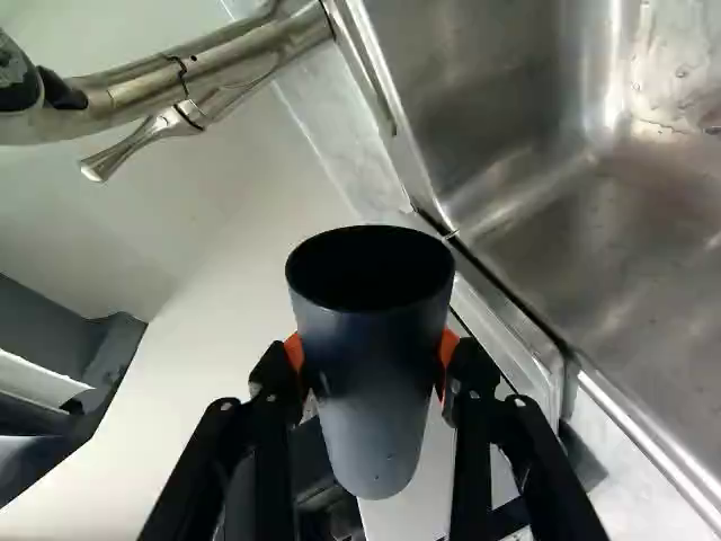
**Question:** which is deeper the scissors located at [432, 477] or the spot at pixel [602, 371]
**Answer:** not visible

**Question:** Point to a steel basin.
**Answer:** [530, 102]

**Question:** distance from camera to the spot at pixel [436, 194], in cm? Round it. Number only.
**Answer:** 32

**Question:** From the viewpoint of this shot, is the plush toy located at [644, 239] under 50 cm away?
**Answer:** plush toy not found

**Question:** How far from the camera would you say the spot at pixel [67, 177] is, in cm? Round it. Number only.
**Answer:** 34

